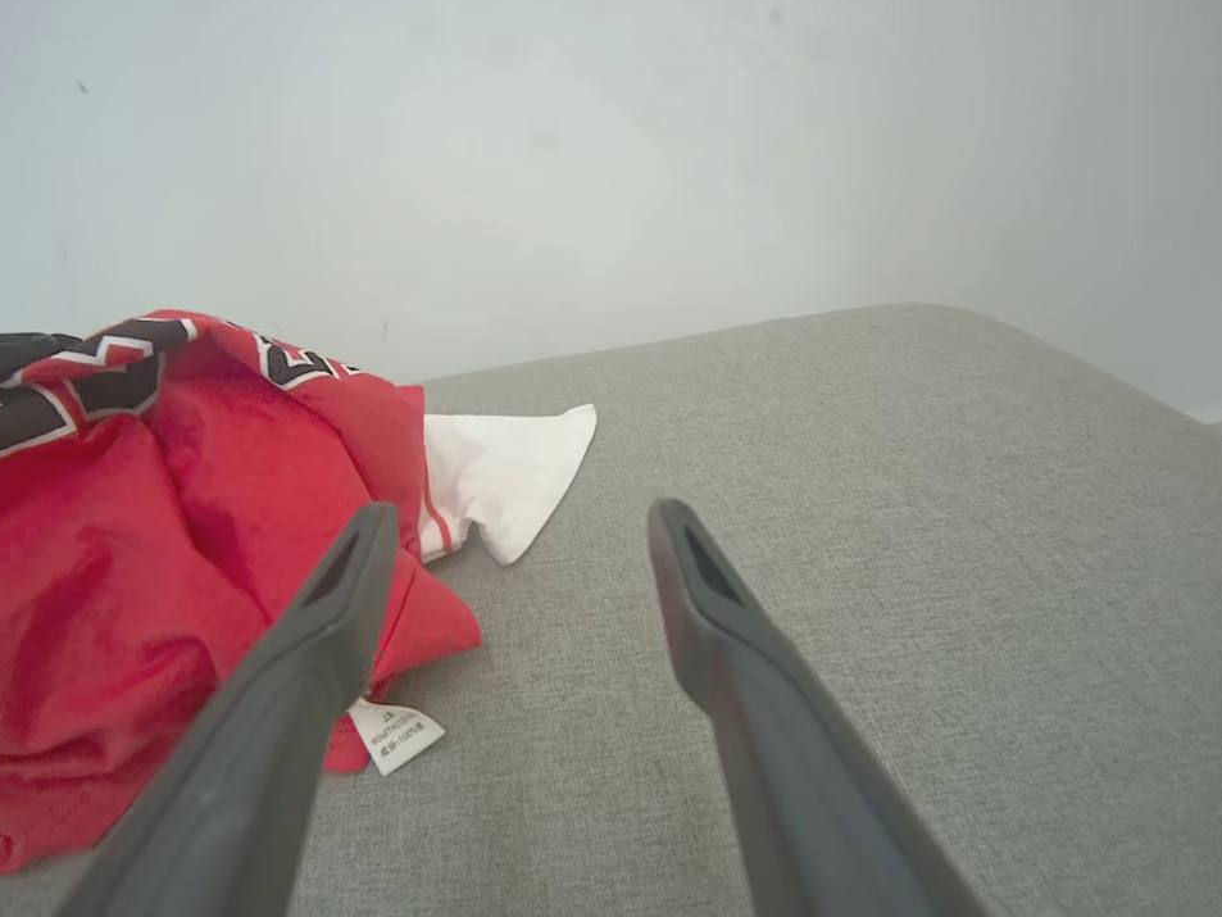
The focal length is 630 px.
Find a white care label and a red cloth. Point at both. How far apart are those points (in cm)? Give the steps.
White care label: at (398, 732), depth ≈ 20.4 cm
Red cloth: at (108, 517), depth ≈ 19.1 cm
Difference across the image ≈ 11.2 cm
Depth difference = 20.4 − 19.1 = 1.3 cm
Total distance = √(difference across the image² + depth difference²) = √(11.2² + 1.3²) = 11.3 cm
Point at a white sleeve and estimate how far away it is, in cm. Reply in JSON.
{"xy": [500, 459], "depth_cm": 33.8}
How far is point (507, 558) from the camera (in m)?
0.266
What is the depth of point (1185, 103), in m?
0.537
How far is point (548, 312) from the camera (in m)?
0.619
